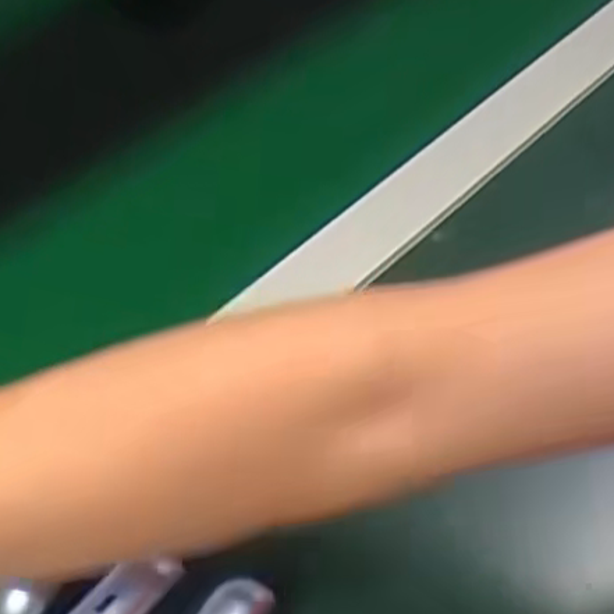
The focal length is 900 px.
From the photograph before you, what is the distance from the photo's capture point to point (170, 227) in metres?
1.048

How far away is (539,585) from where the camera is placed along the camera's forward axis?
37.7 centimetres

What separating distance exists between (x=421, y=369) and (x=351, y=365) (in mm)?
19

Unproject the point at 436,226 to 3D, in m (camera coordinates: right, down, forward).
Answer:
(0.068, -0.043, 0.476)

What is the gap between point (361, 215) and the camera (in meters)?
0.501

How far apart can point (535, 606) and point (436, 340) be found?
18.8 centimetres

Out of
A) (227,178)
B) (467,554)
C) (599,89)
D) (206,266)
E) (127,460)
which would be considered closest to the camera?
(127,460)

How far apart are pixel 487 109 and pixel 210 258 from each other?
24.05 inches

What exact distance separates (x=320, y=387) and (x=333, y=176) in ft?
3.267

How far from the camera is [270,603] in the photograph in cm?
32.3

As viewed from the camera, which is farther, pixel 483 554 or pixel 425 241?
pixel 425 241

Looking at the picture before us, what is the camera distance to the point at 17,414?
0.252 metres

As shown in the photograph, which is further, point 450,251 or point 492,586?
point 450,251

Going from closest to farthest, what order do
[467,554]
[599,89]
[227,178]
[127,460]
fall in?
[127,460]
[467,554]
[599,89]
[227,178]

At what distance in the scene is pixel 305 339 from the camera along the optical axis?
10.05 inches

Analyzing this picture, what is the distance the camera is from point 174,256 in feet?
3.559

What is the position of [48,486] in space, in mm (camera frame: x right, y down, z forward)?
(-70, 49, 248)

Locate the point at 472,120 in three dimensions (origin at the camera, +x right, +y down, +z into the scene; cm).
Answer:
(9.8, -11.1, 53.7)

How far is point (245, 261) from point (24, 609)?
856 millimetres

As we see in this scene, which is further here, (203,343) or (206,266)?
(206,266)

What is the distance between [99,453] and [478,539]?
0.620 feet

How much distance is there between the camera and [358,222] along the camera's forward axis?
19.84 inches

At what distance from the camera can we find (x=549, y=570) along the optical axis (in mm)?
376
